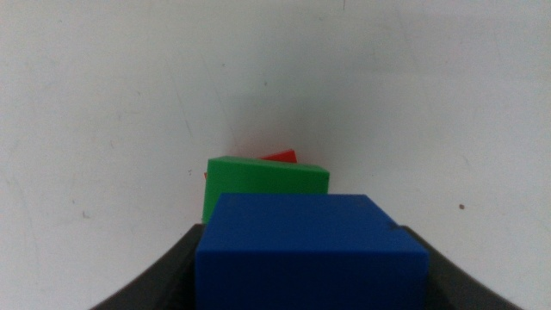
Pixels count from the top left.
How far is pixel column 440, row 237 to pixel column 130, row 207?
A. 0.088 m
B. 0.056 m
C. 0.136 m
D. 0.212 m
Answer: D
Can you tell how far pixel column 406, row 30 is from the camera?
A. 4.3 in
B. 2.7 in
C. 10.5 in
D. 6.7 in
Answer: C
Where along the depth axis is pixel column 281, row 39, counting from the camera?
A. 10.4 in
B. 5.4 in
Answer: A
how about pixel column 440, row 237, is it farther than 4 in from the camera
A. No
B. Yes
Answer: B
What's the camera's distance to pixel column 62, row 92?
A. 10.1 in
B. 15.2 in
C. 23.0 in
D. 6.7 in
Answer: A
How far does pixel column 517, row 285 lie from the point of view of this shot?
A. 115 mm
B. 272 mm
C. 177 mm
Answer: B
